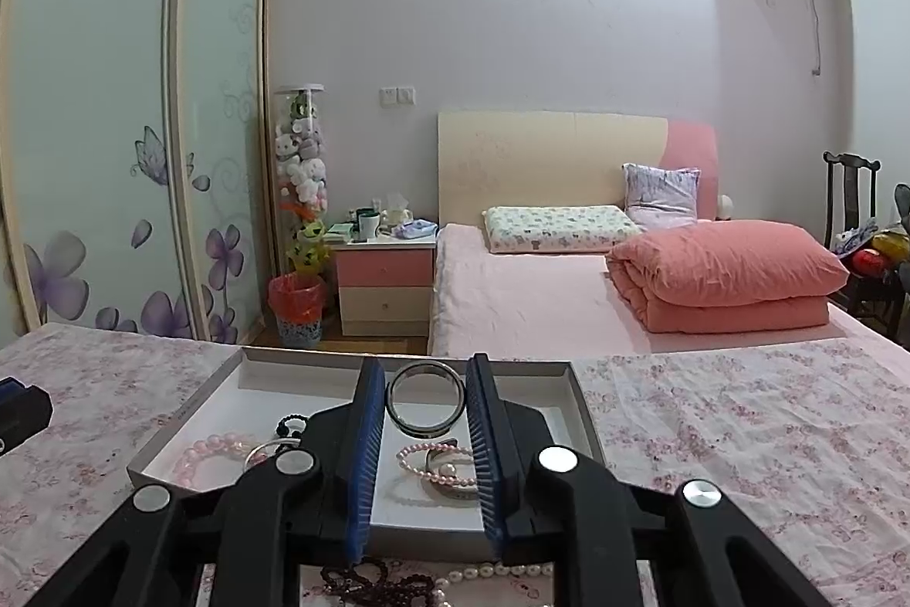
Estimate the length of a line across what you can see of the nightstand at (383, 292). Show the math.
Actual span ≈ 47.1 cm
Opposite edges: (383, 235), (383, 335)
Span in pixels = 335 - 235 = 100 px
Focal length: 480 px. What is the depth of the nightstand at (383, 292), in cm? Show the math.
Depth = focal length * actual span / span in pixels = 480 * 47.1 / 100 = 226.1 cm
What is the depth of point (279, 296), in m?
2.075
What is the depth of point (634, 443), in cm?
34.7
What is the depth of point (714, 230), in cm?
128.1
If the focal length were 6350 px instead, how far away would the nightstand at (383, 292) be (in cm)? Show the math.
Depth = focal length * actual span / span in pixels = 6350 * 47.1 / 100 = 2990.8 cm
